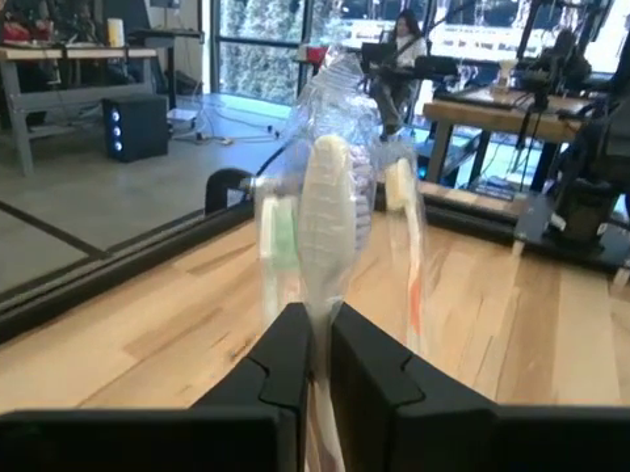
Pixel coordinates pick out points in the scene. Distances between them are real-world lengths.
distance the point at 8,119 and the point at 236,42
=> 2.76 metres
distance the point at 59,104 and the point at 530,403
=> 3.65 metres
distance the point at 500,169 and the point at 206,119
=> 3.13 metres
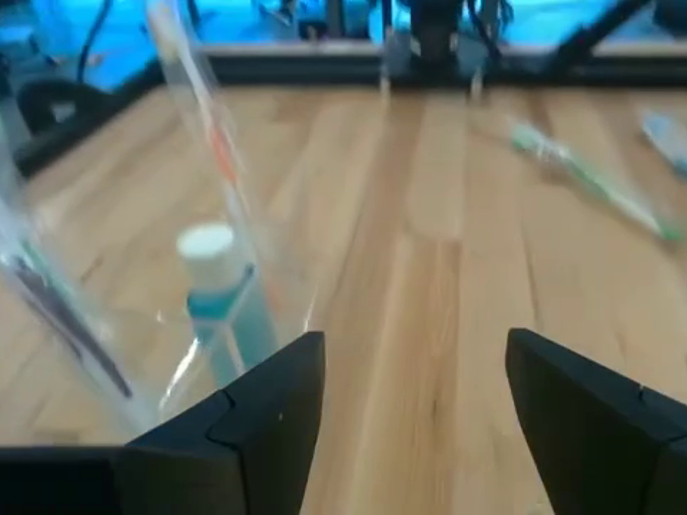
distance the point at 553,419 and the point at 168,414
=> 0.21 metres
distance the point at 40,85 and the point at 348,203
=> 0.40 metres
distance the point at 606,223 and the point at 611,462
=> 0.31 metres
